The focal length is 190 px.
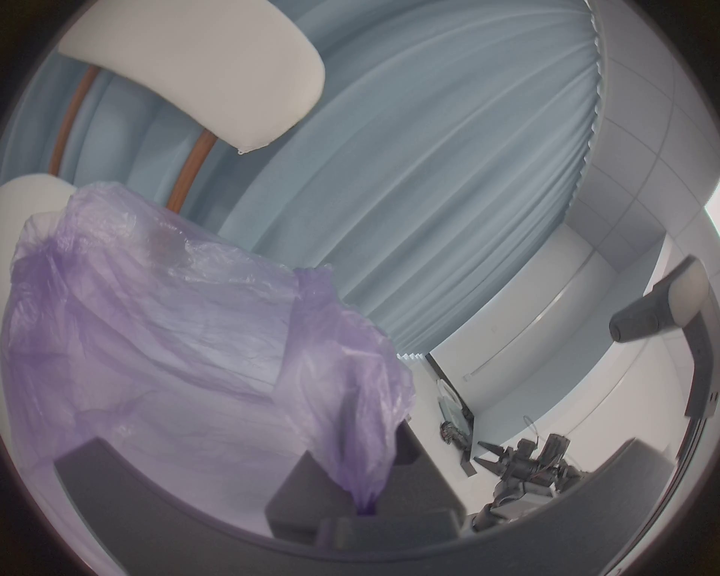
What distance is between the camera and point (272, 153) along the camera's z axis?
26.2cm

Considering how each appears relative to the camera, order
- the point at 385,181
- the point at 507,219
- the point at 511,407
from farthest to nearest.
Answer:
the point at 511,407 > the point at 507,219 > the point at 385,181

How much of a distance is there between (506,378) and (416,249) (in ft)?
7.700

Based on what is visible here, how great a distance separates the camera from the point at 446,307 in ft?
4.538

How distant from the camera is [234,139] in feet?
0.535

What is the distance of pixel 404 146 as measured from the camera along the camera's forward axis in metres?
0.355

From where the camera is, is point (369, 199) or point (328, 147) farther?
point (369, 199)

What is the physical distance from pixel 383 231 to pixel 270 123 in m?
0.424

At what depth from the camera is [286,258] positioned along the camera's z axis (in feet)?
1.488

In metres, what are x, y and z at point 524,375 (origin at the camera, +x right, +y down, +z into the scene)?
(1.985, 1.058, 1.788)

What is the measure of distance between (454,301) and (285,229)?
1.328m

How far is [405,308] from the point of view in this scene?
3.341 ft

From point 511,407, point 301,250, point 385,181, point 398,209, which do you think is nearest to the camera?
point 385,181

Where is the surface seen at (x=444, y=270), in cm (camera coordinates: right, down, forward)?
(41.1, -8.8, 89.8)

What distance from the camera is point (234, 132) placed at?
156mm

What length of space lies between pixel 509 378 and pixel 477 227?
2189 millimetres

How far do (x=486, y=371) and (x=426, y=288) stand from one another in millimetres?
1965

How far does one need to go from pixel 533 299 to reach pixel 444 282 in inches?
75.09

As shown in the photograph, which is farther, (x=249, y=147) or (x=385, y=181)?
(x=385, y=181)

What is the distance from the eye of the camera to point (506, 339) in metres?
2.010

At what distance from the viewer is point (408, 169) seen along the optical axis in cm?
37.9

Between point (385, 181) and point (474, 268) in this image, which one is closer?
point (385, 181)

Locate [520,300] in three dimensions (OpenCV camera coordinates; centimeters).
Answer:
(200.9, 14.4, 200.2)
